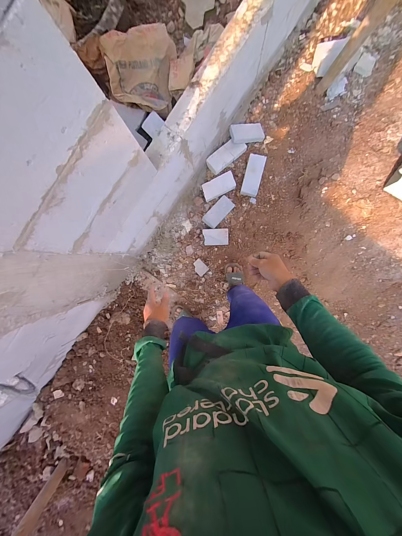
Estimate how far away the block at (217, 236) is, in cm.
134.2
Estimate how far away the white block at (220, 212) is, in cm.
132.9
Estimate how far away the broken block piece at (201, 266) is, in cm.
138.0
